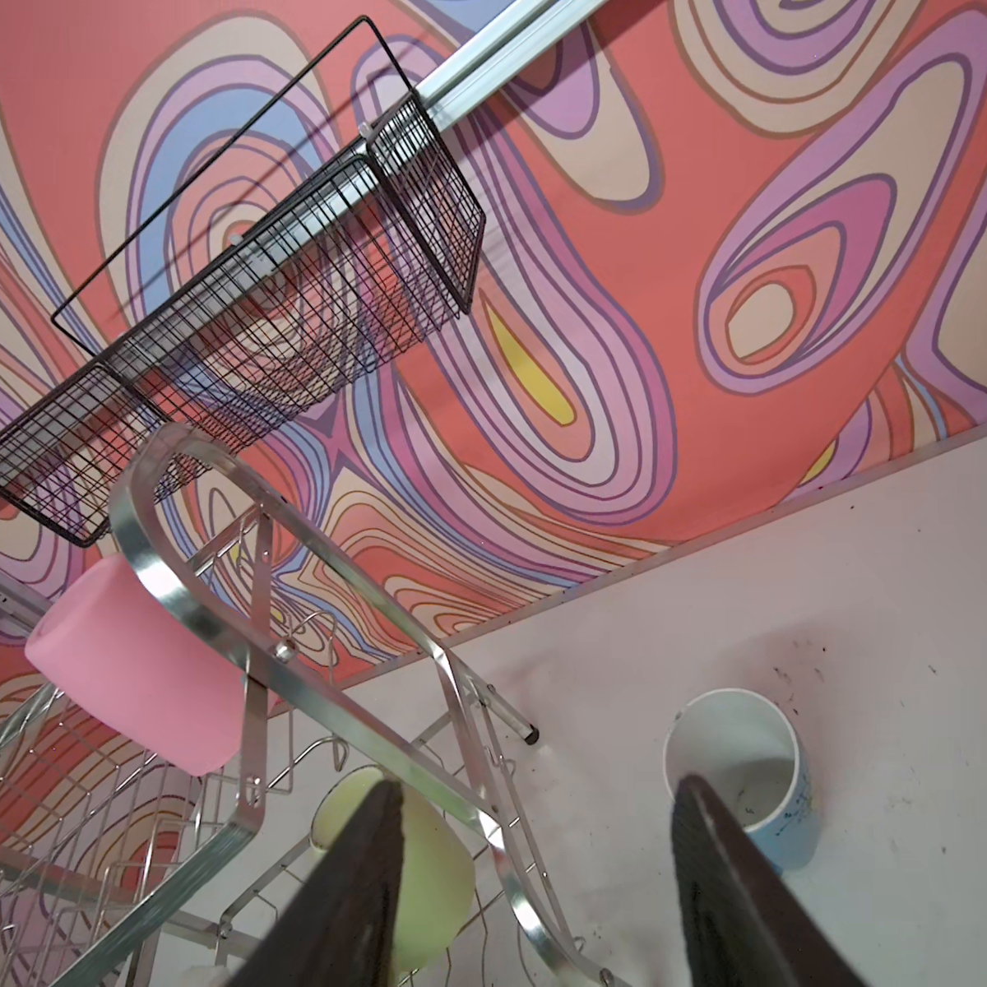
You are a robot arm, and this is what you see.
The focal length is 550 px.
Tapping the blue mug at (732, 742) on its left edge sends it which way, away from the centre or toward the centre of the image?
away from the centre
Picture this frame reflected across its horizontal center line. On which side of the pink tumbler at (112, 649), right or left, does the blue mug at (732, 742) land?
right
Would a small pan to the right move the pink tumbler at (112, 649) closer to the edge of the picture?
yes
